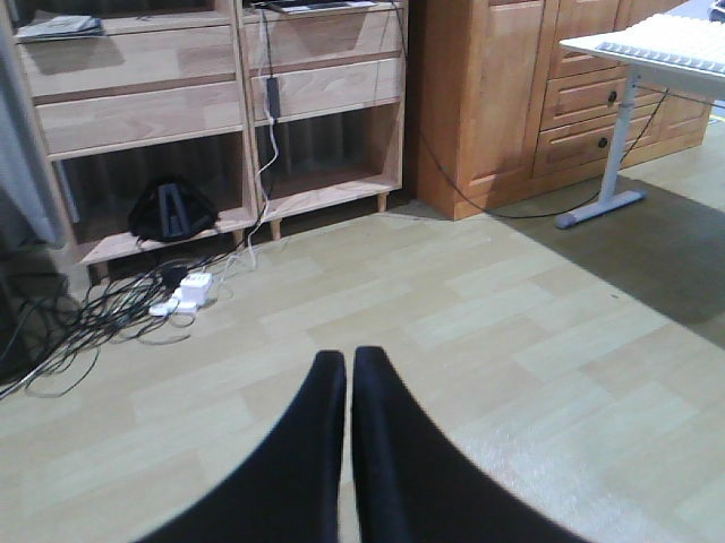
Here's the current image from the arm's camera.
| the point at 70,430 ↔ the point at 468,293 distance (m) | 1.14 |
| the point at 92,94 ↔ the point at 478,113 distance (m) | 1.23 |
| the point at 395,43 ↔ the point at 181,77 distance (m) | 0.72 |
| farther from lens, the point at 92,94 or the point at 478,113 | point at 478,113 |
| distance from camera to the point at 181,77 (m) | 1.61 |
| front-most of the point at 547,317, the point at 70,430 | point at 70,430 |
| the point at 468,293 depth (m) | 1.74 |
